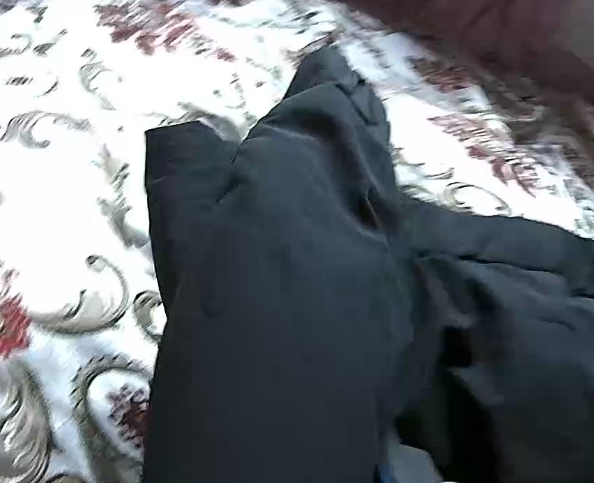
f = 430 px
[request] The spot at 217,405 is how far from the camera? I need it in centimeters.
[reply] 8.0 cm
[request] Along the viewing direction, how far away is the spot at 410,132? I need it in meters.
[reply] 0.429 m
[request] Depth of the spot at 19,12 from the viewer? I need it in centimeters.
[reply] 38.0 cm
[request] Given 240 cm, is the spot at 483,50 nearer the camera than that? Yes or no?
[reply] yes
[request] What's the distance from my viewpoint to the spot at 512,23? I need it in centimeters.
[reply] 89.3 cm
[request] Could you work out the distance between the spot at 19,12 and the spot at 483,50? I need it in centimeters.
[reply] 100.5 cm
